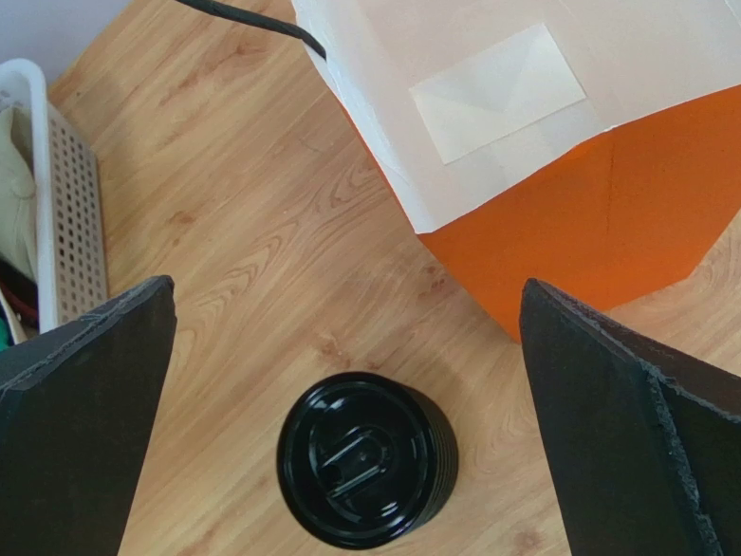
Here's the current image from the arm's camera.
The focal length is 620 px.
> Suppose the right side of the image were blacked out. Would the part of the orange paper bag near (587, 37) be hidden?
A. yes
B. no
A
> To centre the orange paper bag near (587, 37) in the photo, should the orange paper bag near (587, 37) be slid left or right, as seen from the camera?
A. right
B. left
B
